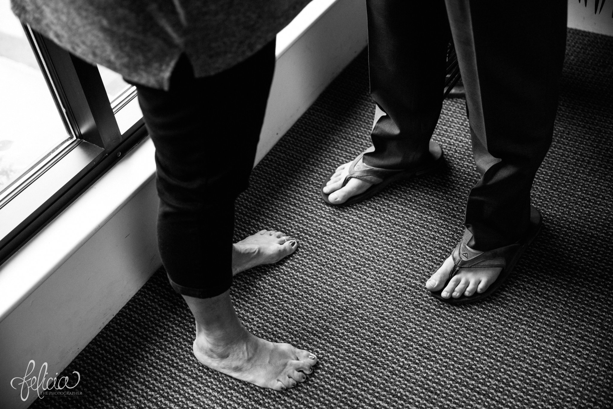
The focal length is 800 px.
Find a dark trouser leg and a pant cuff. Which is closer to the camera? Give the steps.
Dark trouser leg: pixel (205, 165), depth ≈ 126.8 cm
Pant cuff: pixel (201, 291), depth ≈ 145.2 cm
Compare the depths: 126.8 < 145.2
Closer to the camera: dark trouser leg
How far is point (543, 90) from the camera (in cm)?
149.9
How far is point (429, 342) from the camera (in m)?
1.76
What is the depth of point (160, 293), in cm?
189.5
